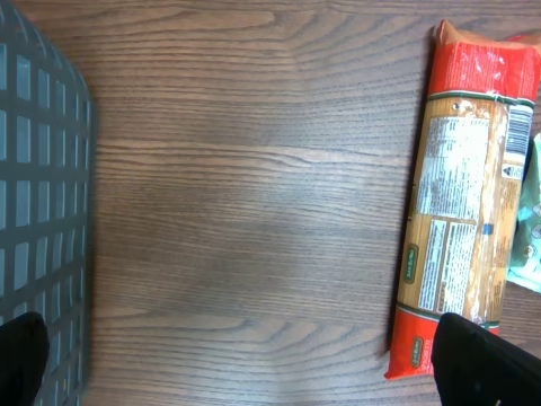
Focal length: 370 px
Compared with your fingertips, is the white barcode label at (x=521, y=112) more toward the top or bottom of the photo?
top

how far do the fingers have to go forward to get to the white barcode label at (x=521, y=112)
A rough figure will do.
around 22 cm

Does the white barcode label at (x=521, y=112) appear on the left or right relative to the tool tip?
right

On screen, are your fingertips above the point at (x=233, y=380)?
yes

